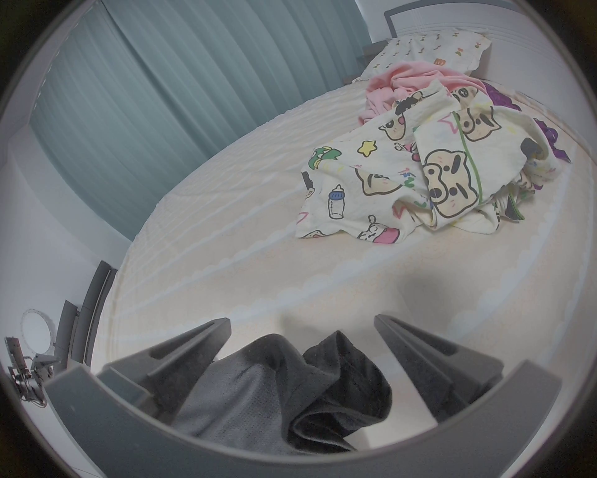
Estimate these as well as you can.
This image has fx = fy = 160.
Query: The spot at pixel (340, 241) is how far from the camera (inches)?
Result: I'd say 5.9 in.
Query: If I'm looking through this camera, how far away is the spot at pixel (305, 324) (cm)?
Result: I'd say 12.0 cm.
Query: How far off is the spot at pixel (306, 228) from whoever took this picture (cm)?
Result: It's roughly 17.3 cm from the lens.
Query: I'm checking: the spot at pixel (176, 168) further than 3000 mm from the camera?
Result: no
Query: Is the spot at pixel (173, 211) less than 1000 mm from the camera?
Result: yes
